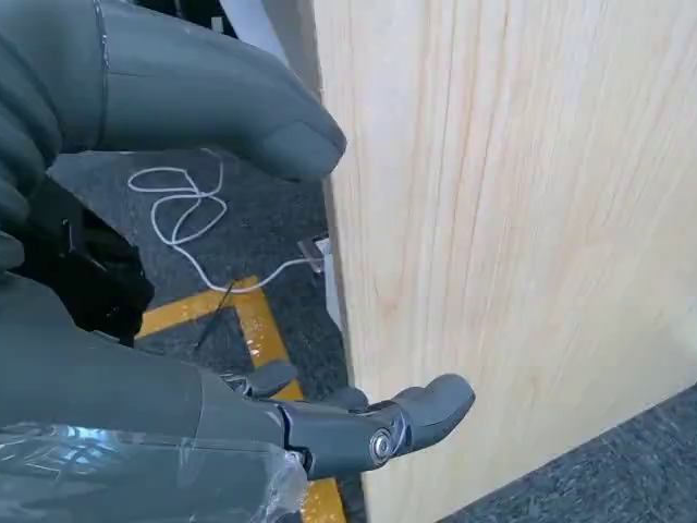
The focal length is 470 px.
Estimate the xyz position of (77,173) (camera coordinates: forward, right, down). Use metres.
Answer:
(1.237, -0.715, -0.232)

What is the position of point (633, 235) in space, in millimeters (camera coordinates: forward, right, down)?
(363, 221, -20)

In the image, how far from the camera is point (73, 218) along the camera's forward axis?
0.397 m

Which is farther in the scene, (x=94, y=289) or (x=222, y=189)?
(x=222, y=189)

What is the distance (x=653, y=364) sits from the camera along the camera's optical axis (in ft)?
1.916

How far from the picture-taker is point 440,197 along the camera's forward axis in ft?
0.828

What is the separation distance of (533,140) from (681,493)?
2.093 ft

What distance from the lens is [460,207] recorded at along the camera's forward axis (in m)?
0.263

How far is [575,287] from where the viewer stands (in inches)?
14.80

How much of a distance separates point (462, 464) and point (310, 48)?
486 mm

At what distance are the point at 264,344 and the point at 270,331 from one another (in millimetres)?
28

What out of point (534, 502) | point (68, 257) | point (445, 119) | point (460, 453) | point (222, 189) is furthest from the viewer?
point (222, 189)

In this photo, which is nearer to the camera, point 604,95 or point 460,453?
point 604,95

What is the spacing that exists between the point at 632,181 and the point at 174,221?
973mm

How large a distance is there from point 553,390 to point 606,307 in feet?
0.401

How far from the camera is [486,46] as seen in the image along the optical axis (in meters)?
0.206

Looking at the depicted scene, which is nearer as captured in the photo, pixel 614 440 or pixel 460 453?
pixel 460 453

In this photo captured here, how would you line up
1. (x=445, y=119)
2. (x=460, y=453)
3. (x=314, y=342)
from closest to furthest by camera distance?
1. (x=445, y=119)
2. (x=460, y=453)
3. (x=314, y=342)

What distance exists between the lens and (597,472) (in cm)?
65.3

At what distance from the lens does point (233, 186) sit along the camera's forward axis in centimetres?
117.1

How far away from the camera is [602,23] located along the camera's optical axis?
22.4 cm

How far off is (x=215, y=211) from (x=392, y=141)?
0.949 m

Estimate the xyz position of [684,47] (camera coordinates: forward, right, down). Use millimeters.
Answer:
(256, 183, -117)
